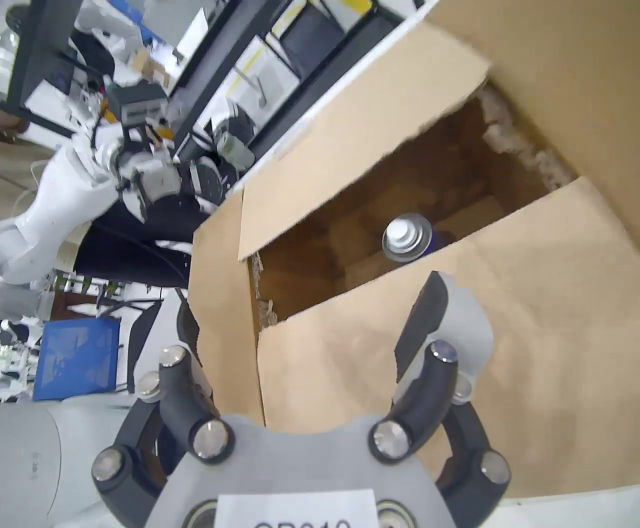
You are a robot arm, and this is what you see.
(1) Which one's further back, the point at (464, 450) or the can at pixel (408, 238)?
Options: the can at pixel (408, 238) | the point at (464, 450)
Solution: the can at pixel (408, 238)
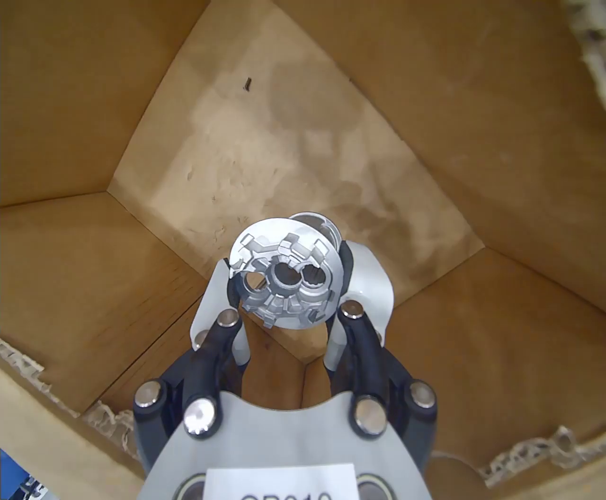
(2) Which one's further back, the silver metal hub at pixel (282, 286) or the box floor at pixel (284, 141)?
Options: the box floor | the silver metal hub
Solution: the box floor
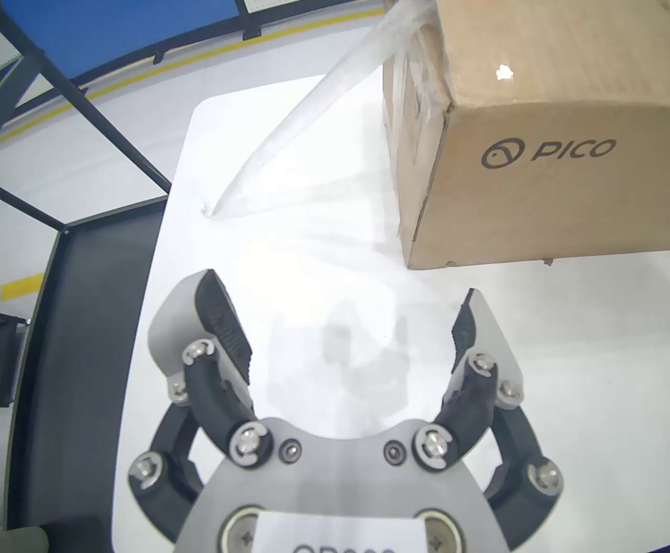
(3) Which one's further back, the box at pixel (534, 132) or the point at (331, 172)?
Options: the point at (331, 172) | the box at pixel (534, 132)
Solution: the point at (331, 172)
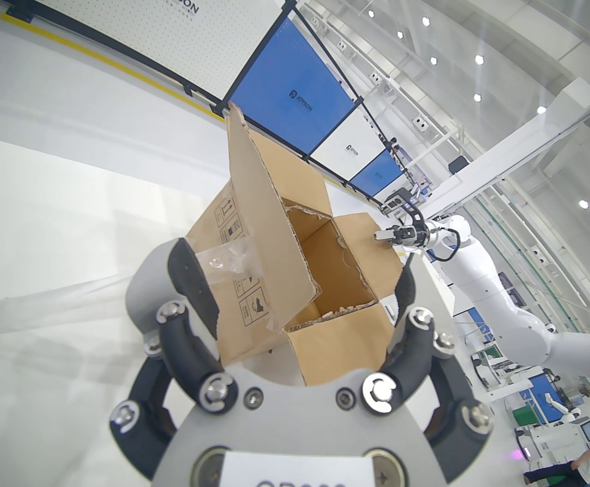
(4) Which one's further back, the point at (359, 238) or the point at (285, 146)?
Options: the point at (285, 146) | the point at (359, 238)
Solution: the point at (285, 146)
